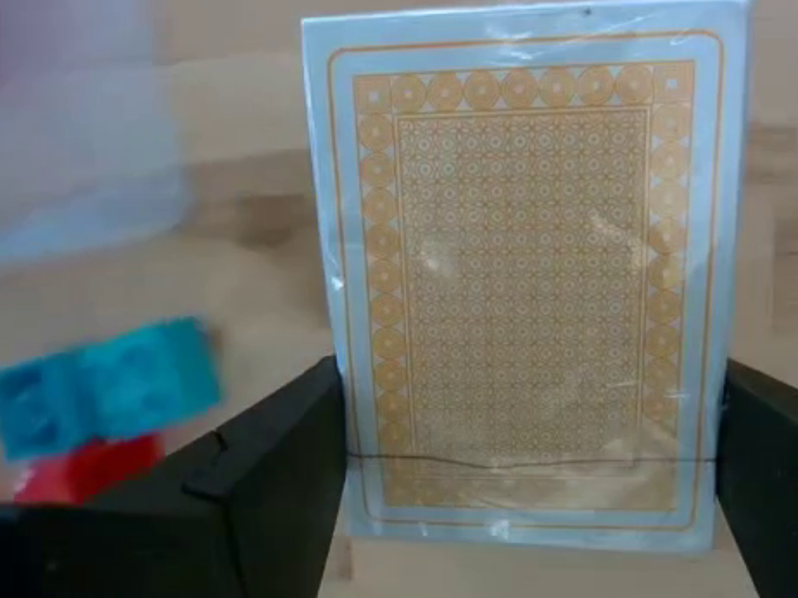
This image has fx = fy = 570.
**To get rid of the blue block at (40, 403) with a single half-width crop, which side should I cut away, left or right?**
left

**Would swinging the camera right bring the blue block at (40, 403) closer to the middle of the image?**
no

**Suppose a fan blew on the red block at (66, 477) from the side that faces the centre of the picture. Which way would it get pushed, left or right?**
left

